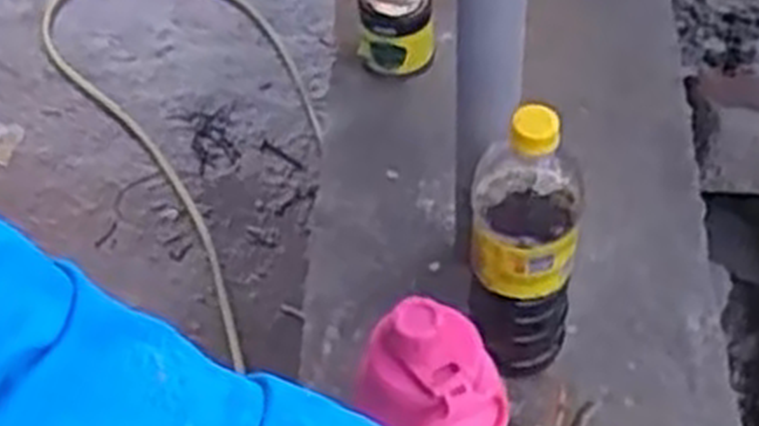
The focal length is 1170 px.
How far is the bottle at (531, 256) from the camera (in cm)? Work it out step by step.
Opposite edges: (528, 101), (523, 376)
True size ≈ 19.8 cm
Size in pixels = √((528 - 523)² + (376 - 101)²) = 275 px
Distance = focal length · true size / size in pixels = 1170 · 19.8 / 275 = 84.2 cm
